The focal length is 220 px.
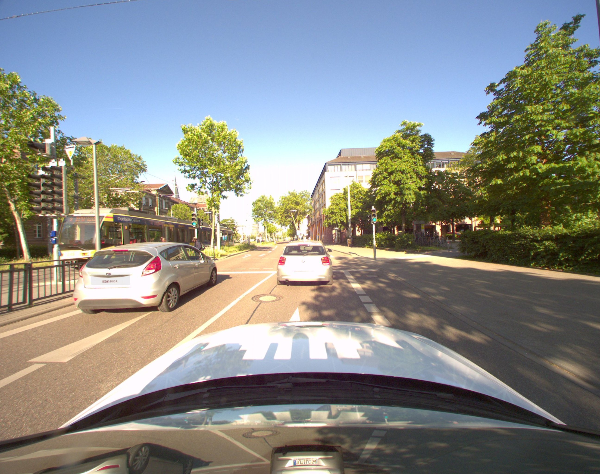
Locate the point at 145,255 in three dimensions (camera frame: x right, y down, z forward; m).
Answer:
(-3.14, 0.38, 4.43)

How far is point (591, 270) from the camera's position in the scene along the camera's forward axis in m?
7.28

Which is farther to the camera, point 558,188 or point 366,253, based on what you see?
point 366,253

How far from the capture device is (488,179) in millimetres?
10753

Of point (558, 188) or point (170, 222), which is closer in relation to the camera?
point (558, 188)

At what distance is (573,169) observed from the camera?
26.6 ft

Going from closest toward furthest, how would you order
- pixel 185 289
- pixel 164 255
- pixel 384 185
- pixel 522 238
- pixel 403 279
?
pixel 164 255 < pixel 185 289 < pixel 403 279 < pixel 522 238 < pixel 384 185

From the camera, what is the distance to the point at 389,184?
2039 centimetres

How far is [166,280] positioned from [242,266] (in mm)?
8019

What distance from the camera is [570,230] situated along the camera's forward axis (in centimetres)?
791

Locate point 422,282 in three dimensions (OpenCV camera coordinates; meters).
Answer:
(3.70, 1.46, 7.04)

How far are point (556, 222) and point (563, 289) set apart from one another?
653 cm

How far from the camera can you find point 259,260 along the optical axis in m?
15.4

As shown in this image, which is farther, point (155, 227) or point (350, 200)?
point (350, 200)

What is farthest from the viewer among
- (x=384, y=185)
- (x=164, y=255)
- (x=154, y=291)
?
(x=384, y=185)

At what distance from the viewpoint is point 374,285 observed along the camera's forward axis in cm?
690

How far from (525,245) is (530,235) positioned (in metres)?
0.44

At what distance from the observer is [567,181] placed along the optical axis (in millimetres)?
8387

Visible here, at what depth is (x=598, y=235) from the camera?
281 inches

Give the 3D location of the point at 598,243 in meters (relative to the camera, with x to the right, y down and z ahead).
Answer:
(9.38, 0.25, 7.16)

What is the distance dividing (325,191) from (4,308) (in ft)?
186

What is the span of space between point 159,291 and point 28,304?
3.39 m

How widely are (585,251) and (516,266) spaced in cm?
186
